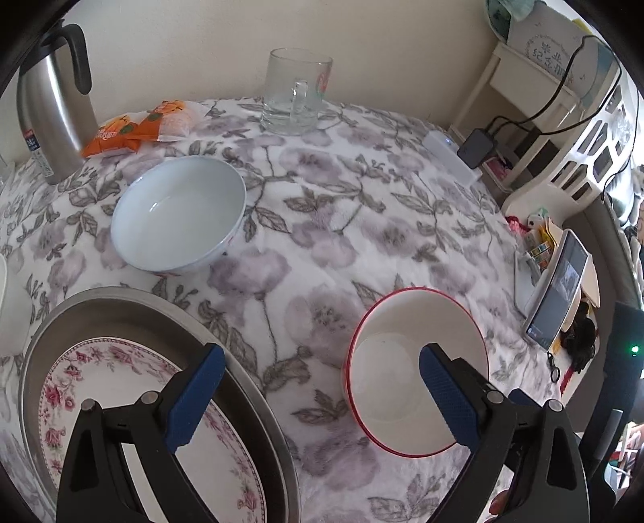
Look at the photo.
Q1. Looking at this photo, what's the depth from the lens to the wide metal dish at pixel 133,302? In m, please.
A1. roughly 0.122 meters

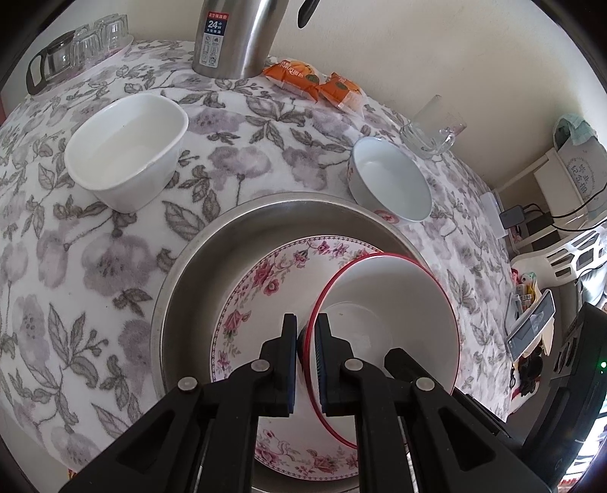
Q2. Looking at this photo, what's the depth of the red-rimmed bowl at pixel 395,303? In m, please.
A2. roughly 0.162 meters

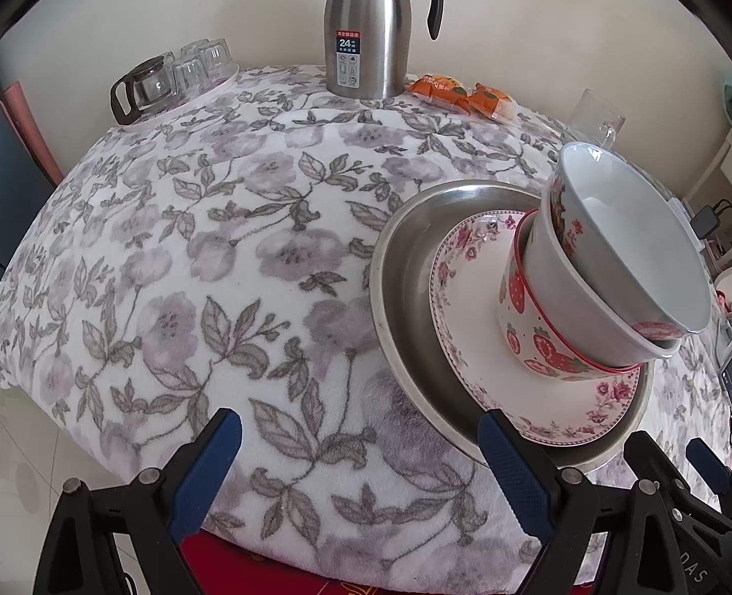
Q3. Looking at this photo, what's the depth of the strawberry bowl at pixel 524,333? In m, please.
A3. roughly 0.151 meters

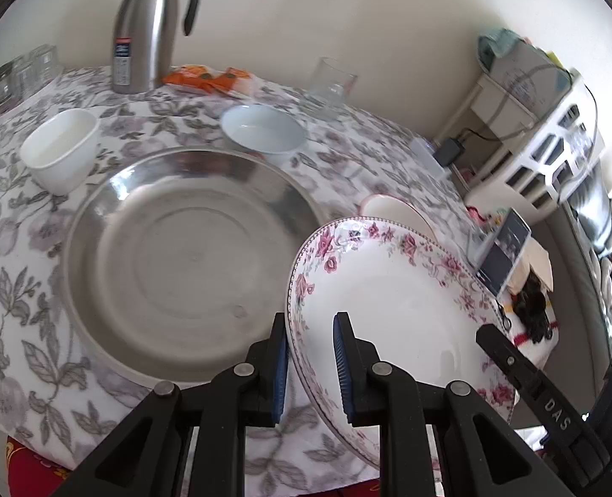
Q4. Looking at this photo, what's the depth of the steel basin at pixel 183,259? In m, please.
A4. roughly 0.209 meters

